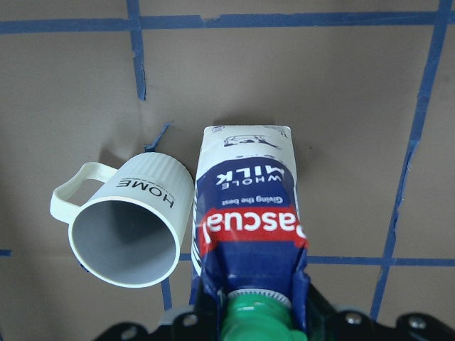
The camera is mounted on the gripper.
Query: Turning the photo upside down by flipping it top to bottom, on which side would the cup appear, left or right?
Options: right | left
Result: left
Query: If you stuck a marker halfway between the green cap at (x=257, y=317) and the cup, which side of the marker would the cup be on, left or right?
Options: right | left
Result: left
